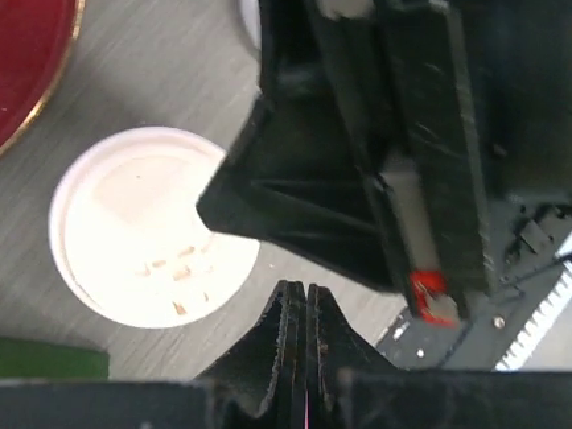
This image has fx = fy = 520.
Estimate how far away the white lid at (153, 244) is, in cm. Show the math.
Actual size ≈ 8.6 cm
Opposite edges: (111, 136), (184, 323)
Size in the image = √((184 − 111)² + (323 − 136)²) = 201 px
Depth = focal length × actual size / size in the image = 520 × 8.6 / 201 = 22.2 cm
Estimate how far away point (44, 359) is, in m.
0.293
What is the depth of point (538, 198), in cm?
10.2
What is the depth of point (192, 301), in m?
0.232
